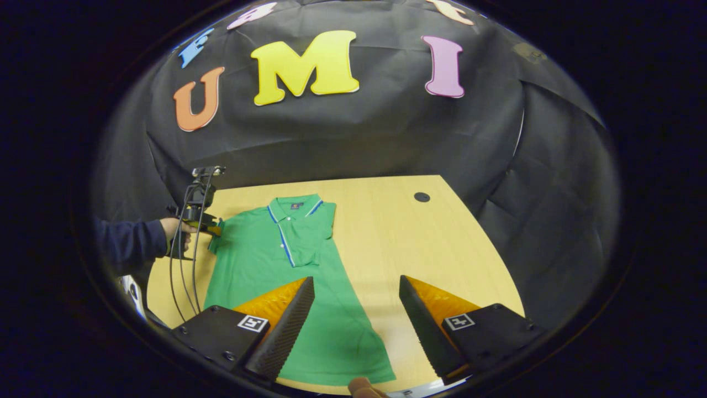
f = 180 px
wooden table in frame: yes
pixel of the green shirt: (269, 264)
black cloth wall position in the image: (386, 138)
